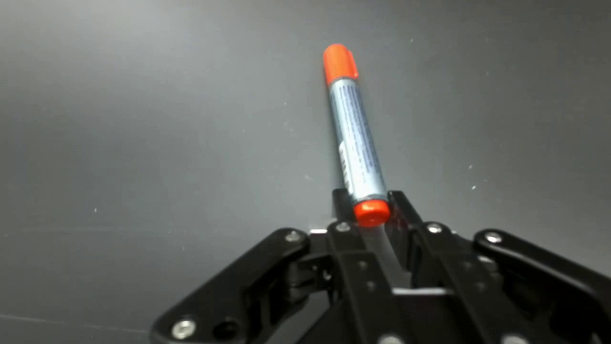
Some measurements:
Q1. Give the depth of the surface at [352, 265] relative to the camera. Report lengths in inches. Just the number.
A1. 3.9

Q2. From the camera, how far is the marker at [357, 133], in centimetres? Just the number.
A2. 18.6

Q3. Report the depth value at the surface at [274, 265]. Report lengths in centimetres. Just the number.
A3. 10.5

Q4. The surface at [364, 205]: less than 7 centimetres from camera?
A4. No

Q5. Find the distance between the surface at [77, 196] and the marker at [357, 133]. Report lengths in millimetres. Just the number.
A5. 187

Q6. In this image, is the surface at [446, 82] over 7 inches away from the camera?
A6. Yes

